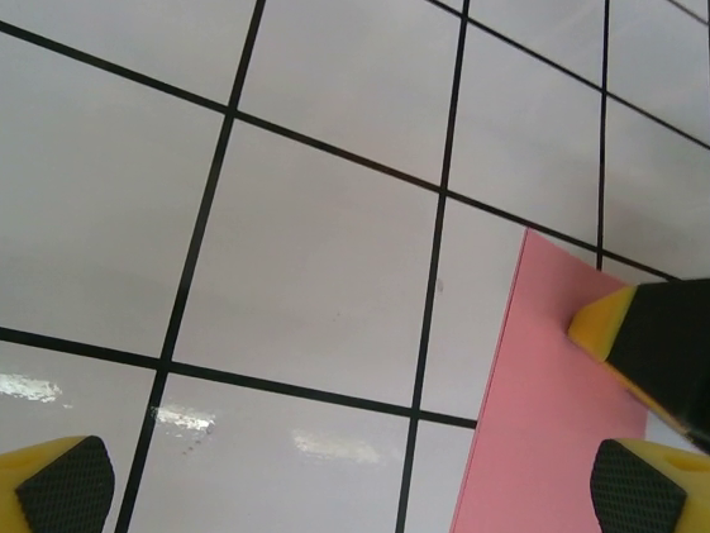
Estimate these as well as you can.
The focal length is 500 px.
Operator: distance from camera to the spot at <457, 38>?
Robot: Approximately 25.6 centimetres.
Operator: Let me know the depth of the spot at <110, 51>.
Robot: Approximately 18.2 centimetres.
Operator: Estimate the distance from the camera to the spot at <119, 9>.
Robot: Approximately 18.7 centimetres.
Operator: Is the spot at <542, 246> less than 50 centimetres from the camera? Yes or no?
Robot: Yes.
